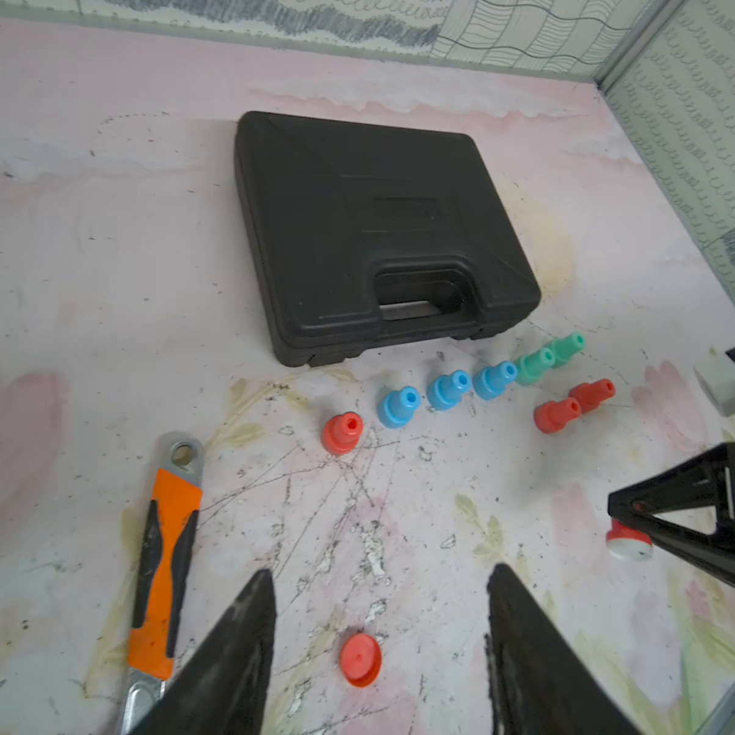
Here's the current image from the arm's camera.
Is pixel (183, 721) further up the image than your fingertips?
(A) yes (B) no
(B) no

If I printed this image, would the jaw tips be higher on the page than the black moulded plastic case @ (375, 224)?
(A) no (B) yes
(A) no

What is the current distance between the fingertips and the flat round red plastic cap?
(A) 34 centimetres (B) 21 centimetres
(B) 21 centimetres

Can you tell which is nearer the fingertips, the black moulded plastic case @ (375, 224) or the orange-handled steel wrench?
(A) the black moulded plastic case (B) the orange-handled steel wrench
(B) the orange-handled steel wrench

